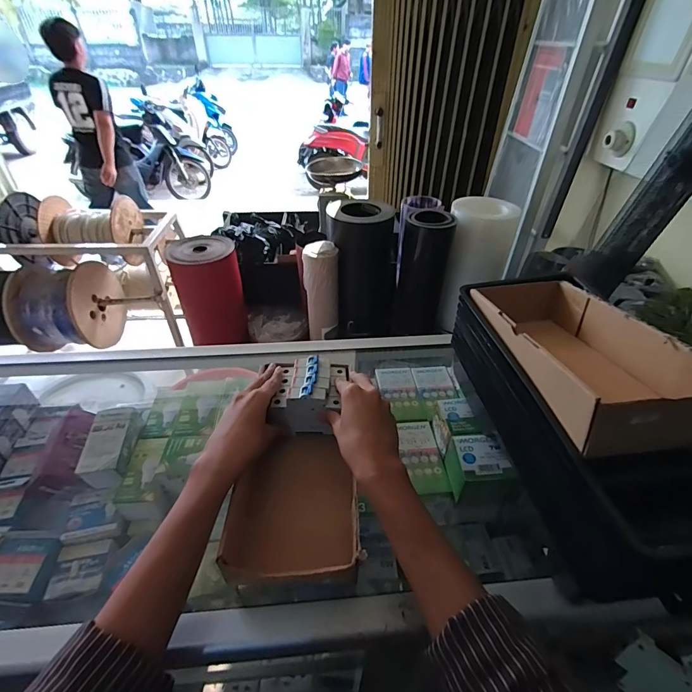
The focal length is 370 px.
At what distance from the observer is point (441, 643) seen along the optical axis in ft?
0.822

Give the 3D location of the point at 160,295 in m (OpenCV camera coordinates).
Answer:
(-0.774, -0.210, 1.552)

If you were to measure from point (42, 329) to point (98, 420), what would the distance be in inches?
48.35

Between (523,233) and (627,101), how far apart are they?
1.785 feet

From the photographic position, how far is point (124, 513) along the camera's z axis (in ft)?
1.685

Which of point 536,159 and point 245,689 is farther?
point 536,159

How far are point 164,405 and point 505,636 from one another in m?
0.561

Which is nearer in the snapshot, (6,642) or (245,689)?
(6,642)

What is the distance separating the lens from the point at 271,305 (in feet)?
6.081

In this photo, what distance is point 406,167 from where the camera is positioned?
2.272 meters

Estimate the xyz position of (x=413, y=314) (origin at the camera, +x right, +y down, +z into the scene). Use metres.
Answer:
(0.259, -0.123, 1.434)

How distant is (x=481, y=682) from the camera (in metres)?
0.231

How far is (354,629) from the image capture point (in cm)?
31.6

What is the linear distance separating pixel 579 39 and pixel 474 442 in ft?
5.199

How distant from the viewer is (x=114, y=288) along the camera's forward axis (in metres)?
1.668

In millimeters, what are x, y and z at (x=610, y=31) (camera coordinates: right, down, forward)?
(896, -1063, 1260)

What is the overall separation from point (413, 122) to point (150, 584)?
7.943 feet

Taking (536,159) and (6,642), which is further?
(536,159)

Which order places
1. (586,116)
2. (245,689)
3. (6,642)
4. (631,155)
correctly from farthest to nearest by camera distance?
(586,116)
(631,155)
(245,689)
(6,642)

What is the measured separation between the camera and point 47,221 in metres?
1.517

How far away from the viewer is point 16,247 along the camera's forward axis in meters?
1.455

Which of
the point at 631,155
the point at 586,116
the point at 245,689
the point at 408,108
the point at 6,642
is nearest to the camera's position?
the point at 6,642

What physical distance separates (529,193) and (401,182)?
36.42 inches
